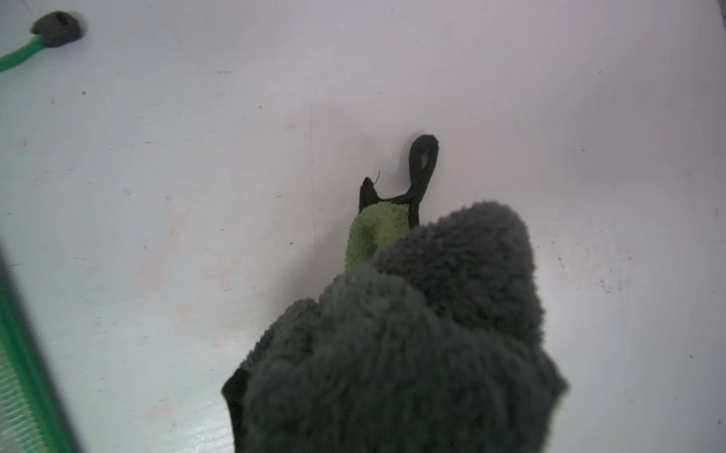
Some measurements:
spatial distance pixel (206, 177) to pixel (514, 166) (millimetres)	194
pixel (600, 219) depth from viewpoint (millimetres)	185
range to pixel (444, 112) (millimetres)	167
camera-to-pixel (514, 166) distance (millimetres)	174
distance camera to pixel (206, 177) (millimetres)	142
